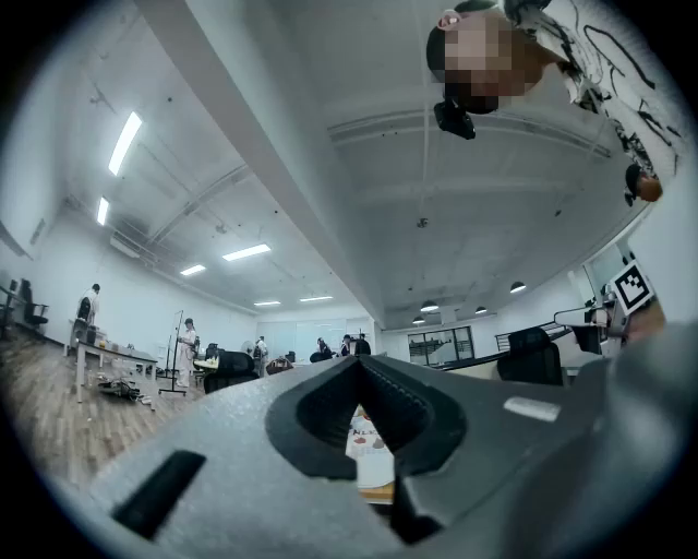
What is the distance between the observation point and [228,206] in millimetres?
2591

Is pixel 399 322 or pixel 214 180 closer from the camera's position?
pixel 214 180

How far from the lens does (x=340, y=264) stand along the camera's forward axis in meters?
1.974

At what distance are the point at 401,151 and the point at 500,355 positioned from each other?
2.633 m

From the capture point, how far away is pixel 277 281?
546.6 centimetres

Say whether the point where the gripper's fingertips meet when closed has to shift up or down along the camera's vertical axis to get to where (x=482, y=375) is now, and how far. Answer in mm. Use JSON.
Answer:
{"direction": "down", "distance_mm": 645}

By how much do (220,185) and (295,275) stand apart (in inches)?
142.09

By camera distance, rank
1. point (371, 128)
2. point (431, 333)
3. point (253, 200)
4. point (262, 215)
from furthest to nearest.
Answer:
point (431, 333), point (262, 215), point (253, 200), point (371, 128)

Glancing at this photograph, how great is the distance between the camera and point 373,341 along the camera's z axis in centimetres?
546.1

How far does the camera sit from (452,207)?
285.7cm

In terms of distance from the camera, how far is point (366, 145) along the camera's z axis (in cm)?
190.2

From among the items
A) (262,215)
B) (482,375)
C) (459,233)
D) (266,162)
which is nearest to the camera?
(266,162)

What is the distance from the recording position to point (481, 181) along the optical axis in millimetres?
2272

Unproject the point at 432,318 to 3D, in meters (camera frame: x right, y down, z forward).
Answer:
(3.455, 1.888, 6.881)

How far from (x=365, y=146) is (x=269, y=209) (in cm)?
207.8

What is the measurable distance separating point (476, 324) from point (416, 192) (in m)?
6.877

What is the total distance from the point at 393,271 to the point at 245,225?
4065mm

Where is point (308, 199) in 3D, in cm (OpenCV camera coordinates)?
(-34.3, -55.9, 110.6)

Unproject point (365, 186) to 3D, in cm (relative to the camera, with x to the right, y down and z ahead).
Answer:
(17.4, -149.3, 252.3)

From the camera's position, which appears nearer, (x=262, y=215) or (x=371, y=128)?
(x=371, y=128)

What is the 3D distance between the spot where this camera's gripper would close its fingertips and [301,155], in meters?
1.377

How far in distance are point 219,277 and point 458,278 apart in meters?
8.531

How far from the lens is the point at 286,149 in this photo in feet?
2.728

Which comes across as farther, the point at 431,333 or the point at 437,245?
the point at 431,333

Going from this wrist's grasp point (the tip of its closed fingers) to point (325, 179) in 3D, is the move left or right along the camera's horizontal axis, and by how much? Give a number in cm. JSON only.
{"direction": "left", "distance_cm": 30.8}

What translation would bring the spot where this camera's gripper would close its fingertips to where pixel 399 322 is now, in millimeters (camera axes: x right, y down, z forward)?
(1976, 2024, 6975)

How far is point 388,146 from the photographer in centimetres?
191.5
